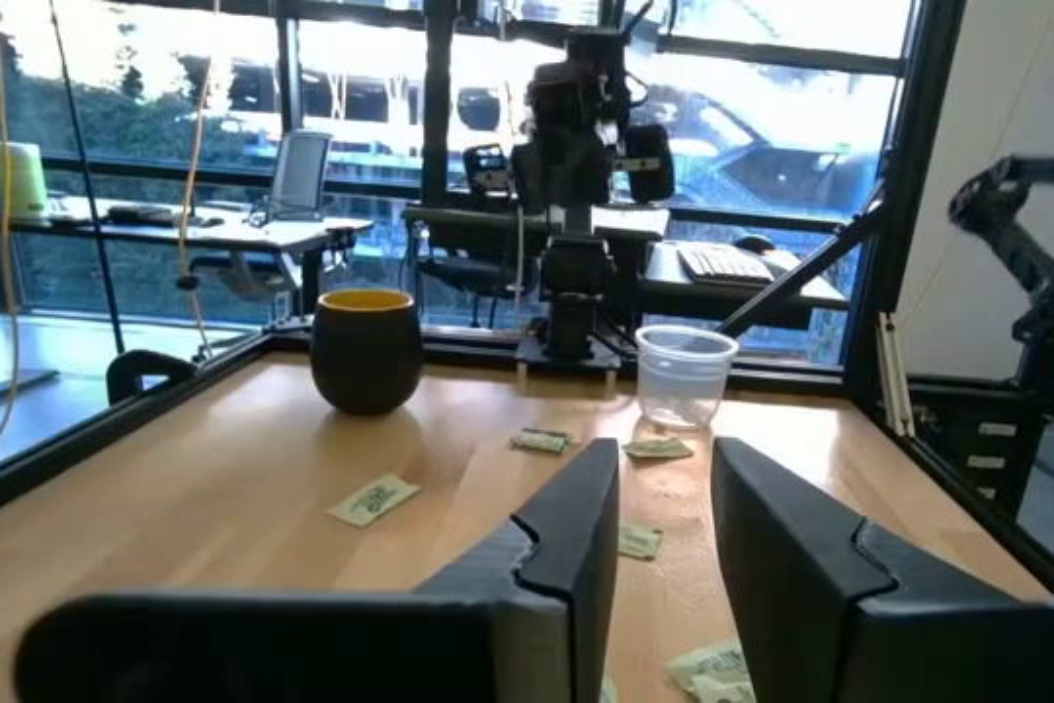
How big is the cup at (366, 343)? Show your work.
Real size ≈ 12.5 cm
Opposite edges: (366, 289), (366, 414)
Apparent size = 414 - 289 = 125 px
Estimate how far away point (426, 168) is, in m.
1.095
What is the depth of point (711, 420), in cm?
66.1
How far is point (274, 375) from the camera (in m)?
0.688
